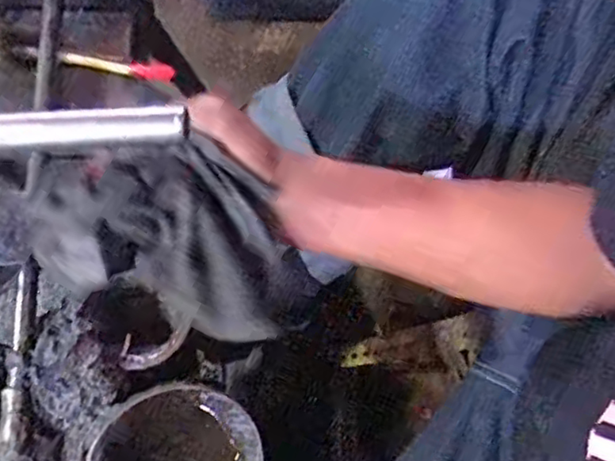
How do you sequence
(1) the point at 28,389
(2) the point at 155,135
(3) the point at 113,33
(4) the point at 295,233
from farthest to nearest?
(3) the point at 113,33 → (1) the point at 28,389 → (4) the point at 295,233 → (2) the point at 155,135

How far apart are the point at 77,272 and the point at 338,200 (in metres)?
0.165

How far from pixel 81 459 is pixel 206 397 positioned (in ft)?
0.334

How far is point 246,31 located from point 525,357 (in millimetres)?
1061

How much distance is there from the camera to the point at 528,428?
0.519 metres

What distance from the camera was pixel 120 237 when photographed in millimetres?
346

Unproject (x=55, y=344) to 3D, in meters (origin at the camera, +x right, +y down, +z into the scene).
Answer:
(-0.188, 0.086, 0.466)

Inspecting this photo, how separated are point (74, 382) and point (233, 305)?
18.2cm

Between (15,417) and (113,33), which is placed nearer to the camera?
(15,417)

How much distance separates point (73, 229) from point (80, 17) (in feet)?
1.049

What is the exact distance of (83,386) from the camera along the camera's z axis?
47.1 cm

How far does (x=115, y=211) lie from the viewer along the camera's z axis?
344 mm

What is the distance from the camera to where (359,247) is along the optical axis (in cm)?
41.9

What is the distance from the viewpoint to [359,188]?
16.13 inches

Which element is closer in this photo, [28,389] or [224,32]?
[28,389]

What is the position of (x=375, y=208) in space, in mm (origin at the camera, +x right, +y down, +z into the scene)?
(44, -14, 412)

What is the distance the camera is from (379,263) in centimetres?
42.5

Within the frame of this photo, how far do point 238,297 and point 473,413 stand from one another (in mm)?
265

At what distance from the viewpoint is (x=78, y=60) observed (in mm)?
571

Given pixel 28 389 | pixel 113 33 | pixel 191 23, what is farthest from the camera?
pixel 191 23

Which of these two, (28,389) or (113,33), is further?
(113,33)

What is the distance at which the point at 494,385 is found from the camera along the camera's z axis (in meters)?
0.528

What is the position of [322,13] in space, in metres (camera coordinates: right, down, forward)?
(0.029, -0.432, 1.264)
